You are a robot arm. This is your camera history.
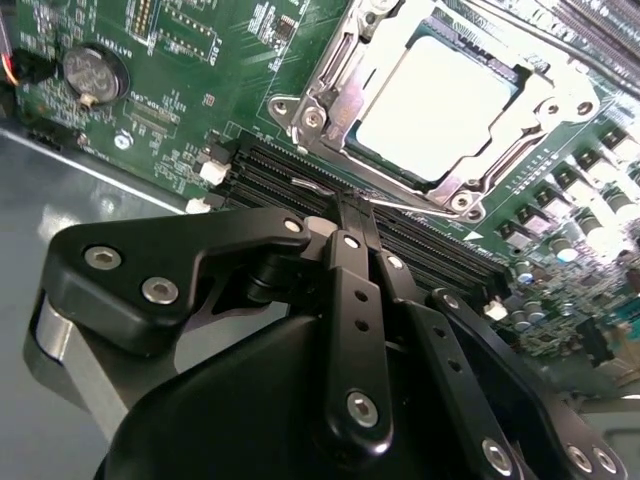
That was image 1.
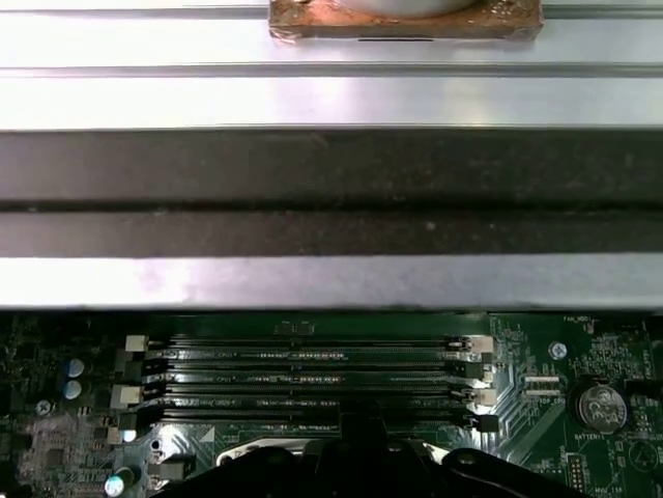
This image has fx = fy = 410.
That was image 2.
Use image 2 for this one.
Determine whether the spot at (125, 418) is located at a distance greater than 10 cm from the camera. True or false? True
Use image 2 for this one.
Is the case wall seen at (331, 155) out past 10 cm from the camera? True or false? False
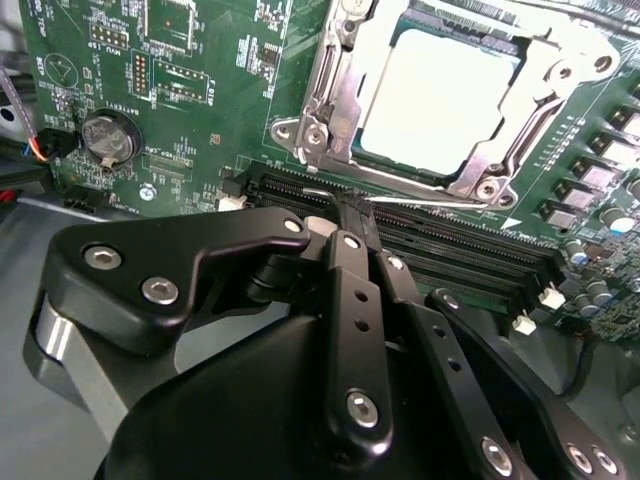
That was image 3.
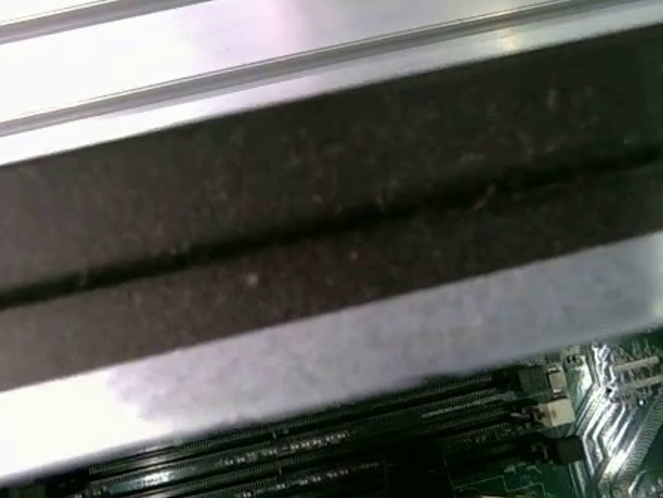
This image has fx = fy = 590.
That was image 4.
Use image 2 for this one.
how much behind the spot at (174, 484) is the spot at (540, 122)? 6.0 cm
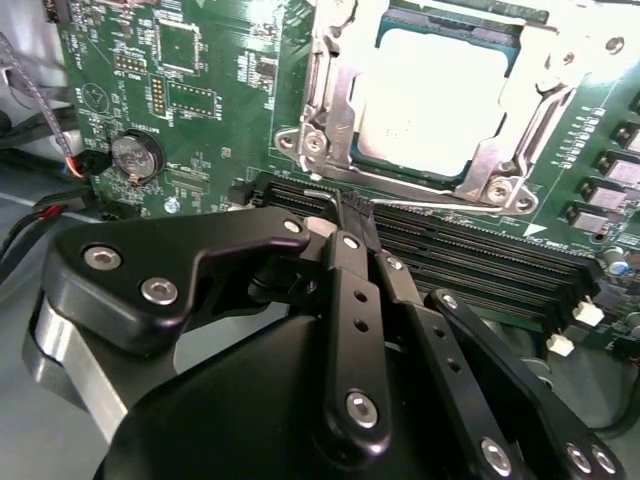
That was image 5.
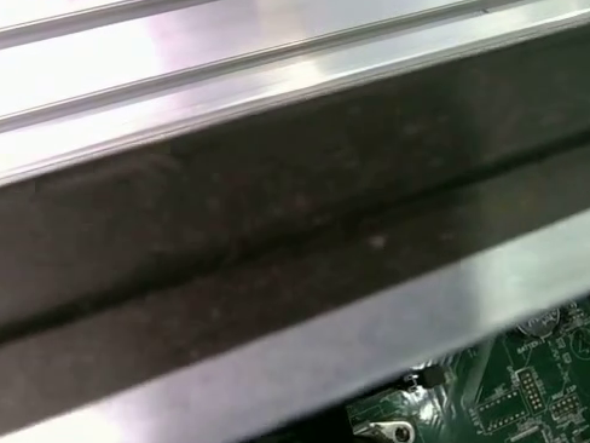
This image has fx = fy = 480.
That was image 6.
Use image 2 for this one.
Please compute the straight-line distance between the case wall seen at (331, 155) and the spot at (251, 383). 15.7 cm
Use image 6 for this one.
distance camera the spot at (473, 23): 24.4 cm
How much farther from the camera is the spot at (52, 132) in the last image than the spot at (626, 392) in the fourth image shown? 2.6 cm
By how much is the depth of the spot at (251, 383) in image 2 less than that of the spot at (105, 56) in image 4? 4.9 cm
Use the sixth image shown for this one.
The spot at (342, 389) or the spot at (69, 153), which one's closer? The spot at (342, 389)
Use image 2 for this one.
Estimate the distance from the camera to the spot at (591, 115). 23.0 cm
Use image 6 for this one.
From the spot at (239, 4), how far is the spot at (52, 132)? 10.4 cm
